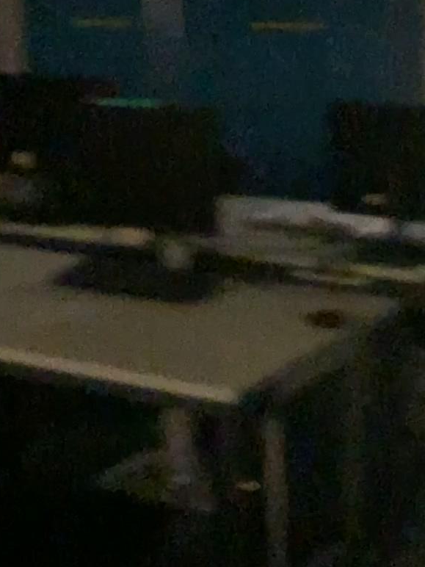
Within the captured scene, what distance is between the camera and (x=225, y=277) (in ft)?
11.1

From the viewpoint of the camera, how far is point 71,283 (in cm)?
330

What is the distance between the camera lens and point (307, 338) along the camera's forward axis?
2.83 meters

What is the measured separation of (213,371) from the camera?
8.61ft

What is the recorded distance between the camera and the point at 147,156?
10.6 feet

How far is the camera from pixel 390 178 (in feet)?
11.4

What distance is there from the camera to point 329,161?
3.59 metres
